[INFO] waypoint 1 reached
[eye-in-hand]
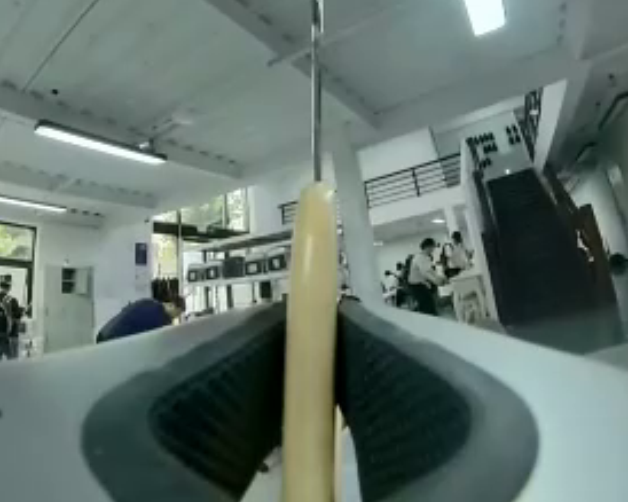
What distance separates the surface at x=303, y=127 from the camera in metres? I'd estimate 3.42 m.
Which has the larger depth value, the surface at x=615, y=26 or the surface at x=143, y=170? The surface at x=143, y=170, I'd say.
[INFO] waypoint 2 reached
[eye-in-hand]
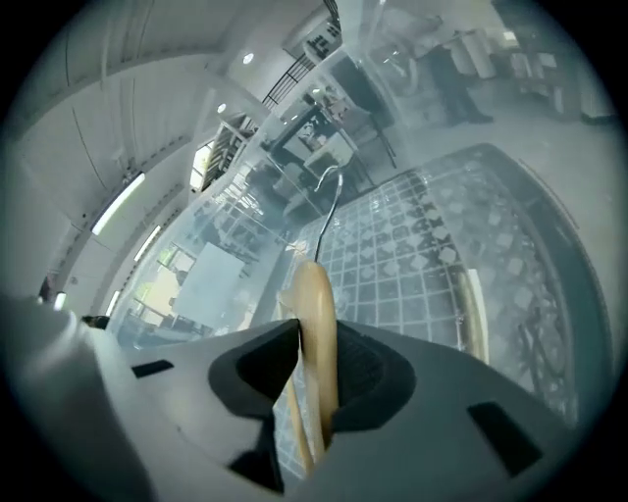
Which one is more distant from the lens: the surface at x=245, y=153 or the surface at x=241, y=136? It would be the surface at x=241, y=136.
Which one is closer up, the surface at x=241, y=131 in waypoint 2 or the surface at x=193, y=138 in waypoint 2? The surface at x=241, y=131 in waypoint 2, it seems.
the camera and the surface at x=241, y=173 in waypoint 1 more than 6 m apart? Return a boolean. False
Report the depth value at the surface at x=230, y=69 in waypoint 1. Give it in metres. 2.24 m.
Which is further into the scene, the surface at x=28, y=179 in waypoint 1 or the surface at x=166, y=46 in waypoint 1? The more distant is the surface at x=28, y=179 in waypoint 1.
